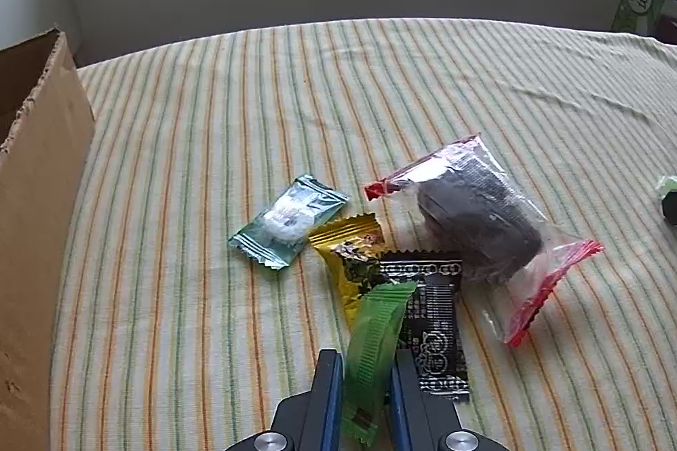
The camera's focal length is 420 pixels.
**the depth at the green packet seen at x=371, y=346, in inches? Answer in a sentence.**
Seen from the camera, the green packet seen at x=371, y=346 lies at a depth of 4.3 inches.

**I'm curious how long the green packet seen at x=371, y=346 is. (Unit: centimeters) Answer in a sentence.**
The true length of the green packet seen at x=371, y=346, not its pixel size, is 4.7 centimeters.

